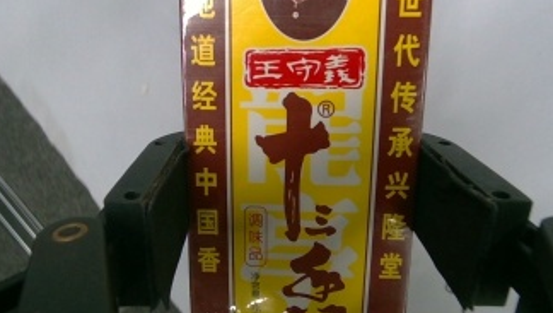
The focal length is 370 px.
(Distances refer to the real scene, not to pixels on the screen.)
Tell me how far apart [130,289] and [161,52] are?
0.307 feet

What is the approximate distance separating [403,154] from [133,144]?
10.2cm

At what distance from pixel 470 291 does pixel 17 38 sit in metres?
0.17

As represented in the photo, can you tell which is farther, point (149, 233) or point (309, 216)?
point (309, 216)

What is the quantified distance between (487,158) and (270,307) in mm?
87

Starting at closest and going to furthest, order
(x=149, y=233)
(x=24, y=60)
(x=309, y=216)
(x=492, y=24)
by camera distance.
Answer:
(x=149, y=233) < (x=309, y=216) < (x=492, y=24) < (x=24, y=60)

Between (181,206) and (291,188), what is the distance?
2.5 cm

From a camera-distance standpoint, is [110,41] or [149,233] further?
[110,41]

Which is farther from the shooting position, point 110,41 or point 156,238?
point 110,41

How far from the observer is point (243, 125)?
0.08 metres

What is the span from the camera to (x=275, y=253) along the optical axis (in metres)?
0.09

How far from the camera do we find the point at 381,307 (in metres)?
0.09

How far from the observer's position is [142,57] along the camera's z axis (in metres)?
0.14

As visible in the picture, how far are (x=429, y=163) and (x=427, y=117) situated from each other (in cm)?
5.0

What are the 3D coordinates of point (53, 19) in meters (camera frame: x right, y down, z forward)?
(-0.087, -0.053, 0.137)

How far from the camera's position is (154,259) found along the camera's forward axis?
0.07 meters

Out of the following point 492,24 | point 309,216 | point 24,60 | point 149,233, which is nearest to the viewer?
point 149,233

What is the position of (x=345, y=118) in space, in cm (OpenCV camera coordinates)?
(1.5, -0.8, 8.1)

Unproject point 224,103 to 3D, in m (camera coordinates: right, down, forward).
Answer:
(-0.012, -0.012, 0.081)

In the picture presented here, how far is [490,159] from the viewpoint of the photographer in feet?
0.41

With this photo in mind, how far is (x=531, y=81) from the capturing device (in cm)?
12.0

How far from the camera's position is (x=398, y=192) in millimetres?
84

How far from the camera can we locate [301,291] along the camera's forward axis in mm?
91
